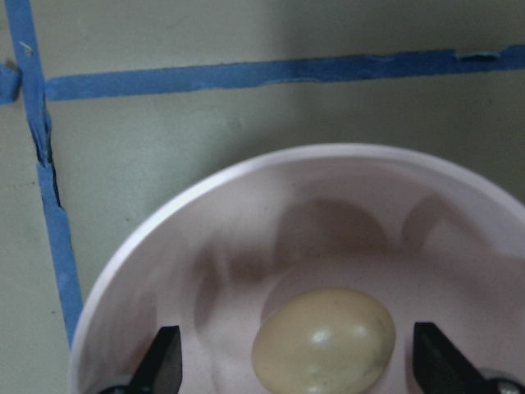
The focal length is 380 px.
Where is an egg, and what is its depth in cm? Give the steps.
Pixel: (326, 342)
Endpoints: (254, 341), (394, 341)
Size in pixels = 394 − 254 = 140 px
Real size ≈ 5.5 cm
Distance from the camera = focal length × real size / size in pixels = 380 × 5.5 / 140 = 14.9 cm
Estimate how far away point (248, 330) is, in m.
0.171
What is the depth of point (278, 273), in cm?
16.9
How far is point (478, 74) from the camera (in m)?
0.160
